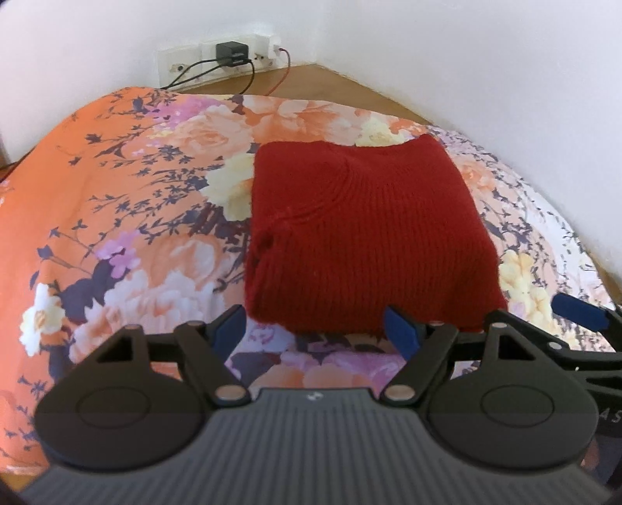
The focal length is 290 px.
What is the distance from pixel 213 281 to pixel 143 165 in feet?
0.693

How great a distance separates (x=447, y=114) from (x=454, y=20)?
214 mm

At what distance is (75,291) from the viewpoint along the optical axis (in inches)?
7.96

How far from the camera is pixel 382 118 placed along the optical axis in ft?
1.612

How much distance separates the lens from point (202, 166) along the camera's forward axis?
34.4 centimetres

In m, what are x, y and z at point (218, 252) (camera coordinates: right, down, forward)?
(-0.093, 0.011, 0.267)

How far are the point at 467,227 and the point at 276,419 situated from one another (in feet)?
0.655

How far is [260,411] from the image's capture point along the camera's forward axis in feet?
0.177

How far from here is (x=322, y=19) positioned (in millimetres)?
591

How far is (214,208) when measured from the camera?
30.0cm

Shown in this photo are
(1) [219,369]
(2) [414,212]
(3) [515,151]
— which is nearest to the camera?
(1) [219,369]

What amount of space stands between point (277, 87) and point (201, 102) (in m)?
0.206

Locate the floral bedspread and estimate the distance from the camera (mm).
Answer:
(128,202), 285 mm

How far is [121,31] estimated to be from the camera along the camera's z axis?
0.310 meters

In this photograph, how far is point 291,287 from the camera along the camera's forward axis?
0.529 ft

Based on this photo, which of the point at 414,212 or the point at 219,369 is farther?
the point at 414,212

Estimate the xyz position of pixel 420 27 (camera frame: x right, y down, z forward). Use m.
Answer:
(0.219, -0.448, 0.458)

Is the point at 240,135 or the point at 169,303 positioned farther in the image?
the point at 240,135

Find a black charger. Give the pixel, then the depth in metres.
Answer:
[232, 53], 0.444 metres
